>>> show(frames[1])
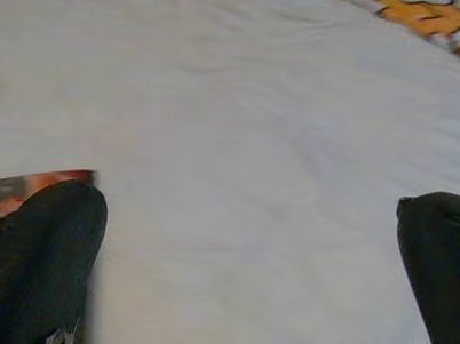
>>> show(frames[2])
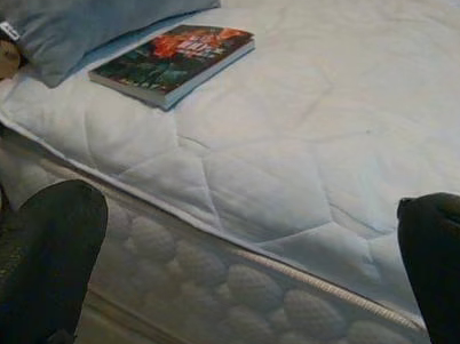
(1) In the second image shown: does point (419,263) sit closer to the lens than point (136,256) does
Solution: Yes.
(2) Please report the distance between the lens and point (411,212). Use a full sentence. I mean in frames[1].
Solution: From the lens, point (411,212) is about 0.096 meters away.
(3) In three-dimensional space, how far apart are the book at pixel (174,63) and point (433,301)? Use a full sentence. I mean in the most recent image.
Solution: The distance of the book at pixel (174,63) from point (433,301) is about 0.580 meters.
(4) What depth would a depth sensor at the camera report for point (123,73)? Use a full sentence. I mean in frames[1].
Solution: The picture puts point (123,73) at a depth of 0.590 meters.
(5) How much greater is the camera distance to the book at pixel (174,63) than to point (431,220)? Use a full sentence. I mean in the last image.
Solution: Compared with point (431,220), the book at pixel (174,63) is farther from the lens by 0.542 meters.
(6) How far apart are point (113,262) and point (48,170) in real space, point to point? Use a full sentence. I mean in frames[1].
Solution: In the real scene, point (113,262) and point (48,170) are separated by 0.135 meters, point to point.
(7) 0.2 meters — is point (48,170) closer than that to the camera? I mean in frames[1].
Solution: No.
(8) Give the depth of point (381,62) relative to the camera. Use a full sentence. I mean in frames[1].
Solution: From where the picture was taken, point (381,62) is about 0.637 meters away.
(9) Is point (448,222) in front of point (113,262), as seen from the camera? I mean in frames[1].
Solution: Yes.
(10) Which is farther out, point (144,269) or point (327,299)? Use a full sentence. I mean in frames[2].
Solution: Comparing how far point (144,269) and point (327,299) are from the camera, the farther is point (144,269).
